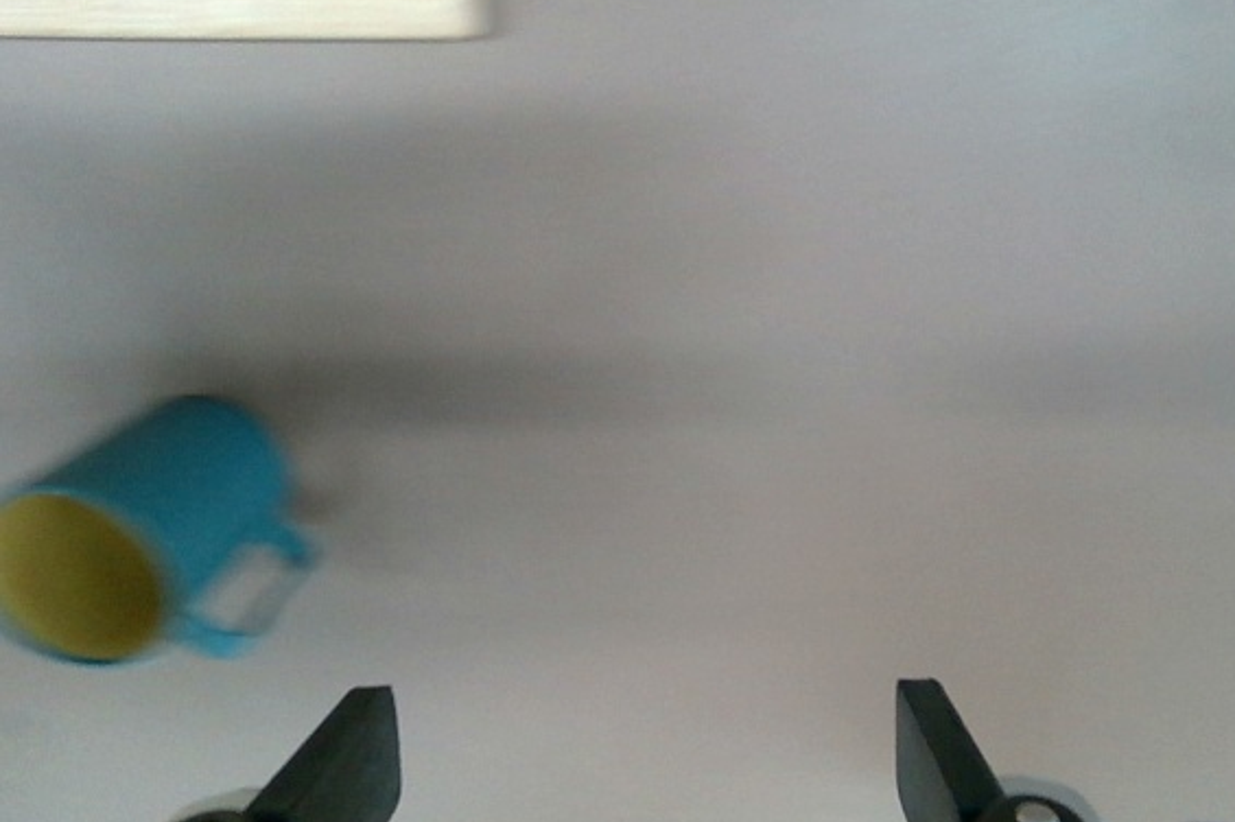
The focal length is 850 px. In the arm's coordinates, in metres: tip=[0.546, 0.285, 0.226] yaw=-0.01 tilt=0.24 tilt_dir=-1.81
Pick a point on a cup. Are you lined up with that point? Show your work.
Cup: pixel (75, 525)
Where the gripper would land: (703, 348)
Offset right in the picture: about -0.249 m
Offset up in the picture: about -0.053 m
Picture right, in the arm's axes = (cos(yaw), sin(yaw)) = (cos(-0.01), sin(-0.01)) = (1.000, -0.010)
Picture up, in the arm's axes = (-sin(yaw), cos(yaw)) = (0.010, 1.000)
Move = offset right * picture right + offset up * picture up = -0.249 * (1.000, -0.010) + (-0.053) * (0.010, 1.000) = (-0.250, -0.051) m
Goal = tip + move = (0.546, 0.285) + (-0.250, -0.051) = (0.296, 0.234) m
Distance to move = sqrt((-0.250)^2 + (-0.051)^2) = 0.255 m
Lined up (within 0.02 m)? 0.255 >= 0.02, so no
